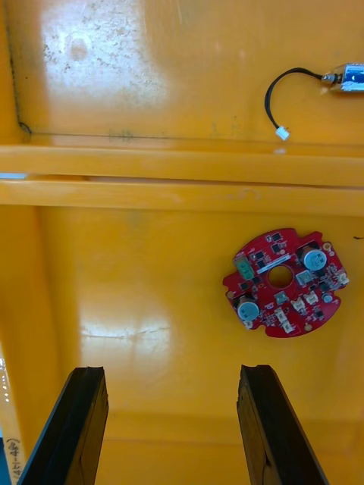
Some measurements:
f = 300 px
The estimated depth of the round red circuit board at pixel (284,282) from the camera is 9.6 inches.
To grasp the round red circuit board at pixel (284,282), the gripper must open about 3.5 inches.
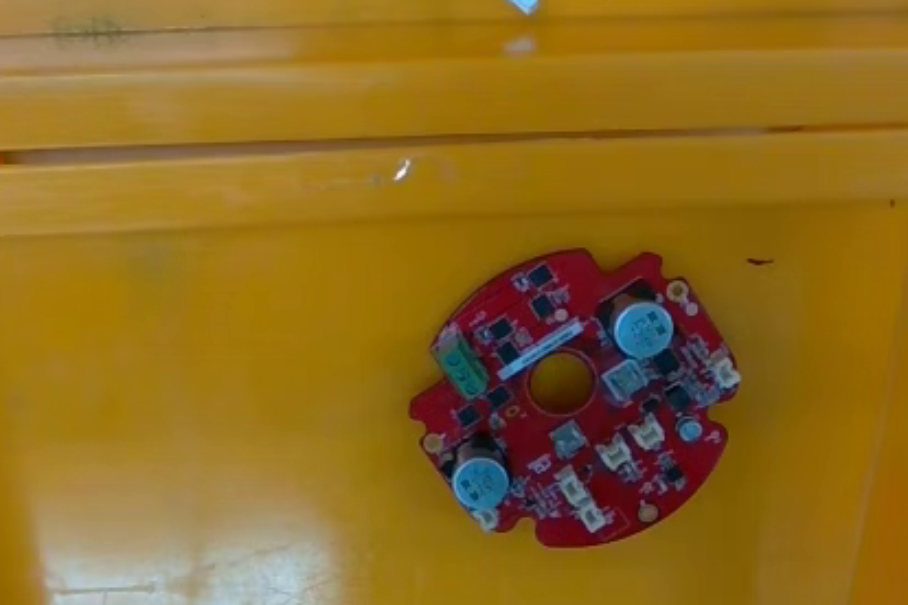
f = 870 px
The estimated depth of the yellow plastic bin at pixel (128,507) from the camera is 10.8 inches.
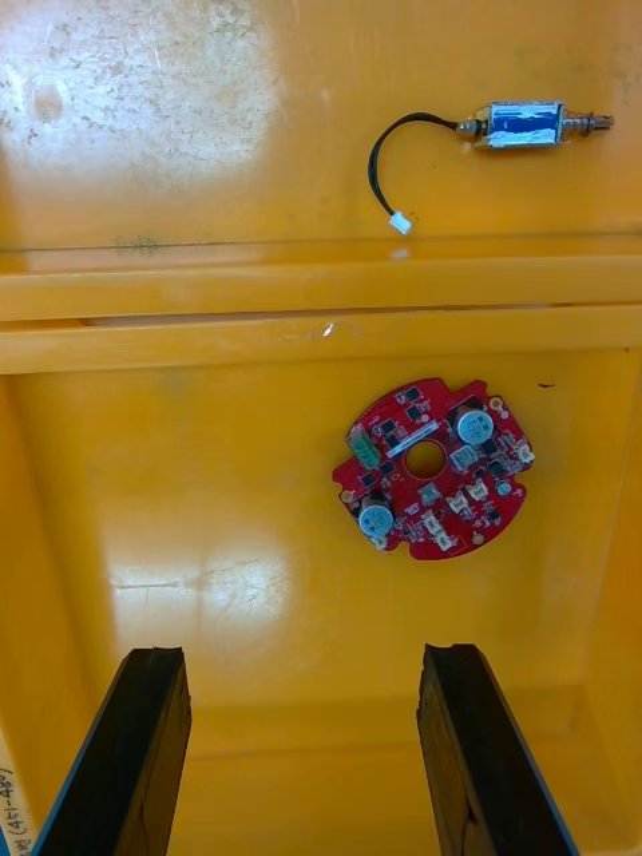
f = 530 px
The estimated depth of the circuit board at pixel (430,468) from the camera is 10.3 inches.
